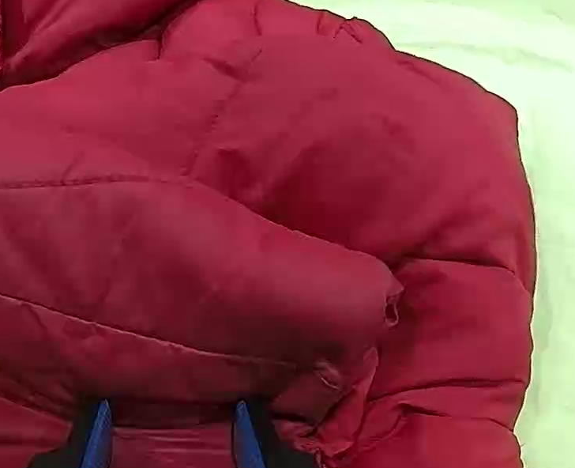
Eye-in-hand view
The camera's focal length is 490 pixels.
When the spot at column 427, row 55 and the jacket @ column 43, row 237 are compared by distance to the camera, the closer is the jacket @ column 43, row 237.
The spot at column 31, row 220 lies at roughly 9.2 cm from the camera.
Straight-line distance, the spot at column 212, row 265 to the jacket @ column 43, row 237: 3.7 cm.
Checking the spot at column 371, row 156 against the spot at column 212, row 265, the farther from the camera turns out to be the spot at column 371, row 156.
The depth of the spot at column 228, row 231 is 10.0 cm.
A string stretched from the spot at column 348, row 355 to the spot at column 110, row 203 would measure 6.0 cm.
